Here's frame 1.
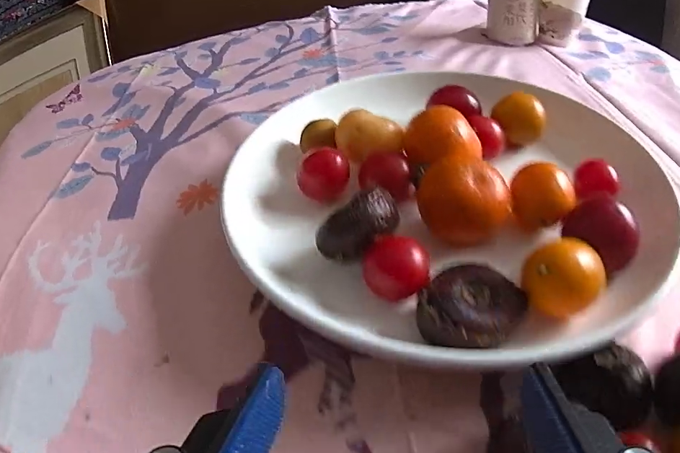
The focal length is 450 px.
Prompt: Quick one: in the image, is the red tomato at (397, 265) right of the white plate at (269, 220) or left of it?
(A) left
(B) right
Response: (B) right

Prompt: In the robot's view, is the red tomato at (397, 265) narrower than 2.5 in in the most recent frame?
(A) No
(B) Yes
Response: (B) Yes

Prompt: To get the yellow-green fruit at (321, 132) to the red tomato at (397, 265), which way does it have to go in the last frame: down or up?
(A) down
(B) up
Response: (A) down

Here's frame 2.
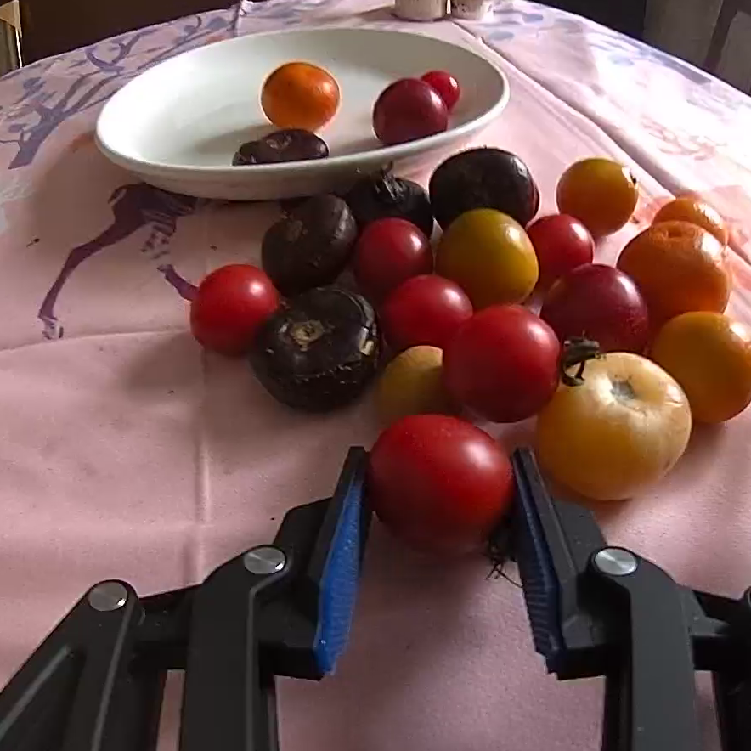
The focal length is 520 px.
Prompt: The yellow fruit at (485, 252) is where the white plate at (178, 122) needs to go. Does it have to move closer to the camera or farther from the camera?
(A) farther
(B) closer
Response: (B) closer

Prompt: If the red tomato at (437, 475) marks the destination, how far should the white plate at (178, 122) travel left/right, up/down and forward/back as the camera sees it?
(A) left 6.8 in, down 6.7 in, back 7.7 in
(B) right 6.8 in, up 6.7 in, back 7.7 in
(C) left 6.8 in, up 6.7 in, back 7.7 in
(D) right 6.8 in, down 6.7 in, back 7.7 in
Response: (D) right 6.8 in, down 6.7 in, back 7.7 in

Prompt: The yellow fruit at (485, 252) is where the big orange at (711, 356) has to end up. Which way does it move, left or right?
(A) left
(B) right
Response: (A) left

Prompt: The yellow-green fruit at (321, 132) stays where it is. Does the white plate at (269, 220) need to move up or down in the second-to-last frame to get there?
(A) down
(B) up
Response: (B) up

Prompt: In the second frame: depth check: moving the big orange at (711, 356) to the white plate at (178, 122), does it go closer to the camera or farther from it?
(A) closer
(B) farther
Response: (B) farther

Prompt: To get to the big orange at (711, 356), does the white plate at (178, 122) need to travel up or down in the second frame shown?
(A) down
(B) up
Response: (A) down

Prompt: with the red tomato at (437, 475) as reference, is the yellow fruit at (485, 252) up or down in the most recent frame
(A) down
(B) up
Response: (B) up

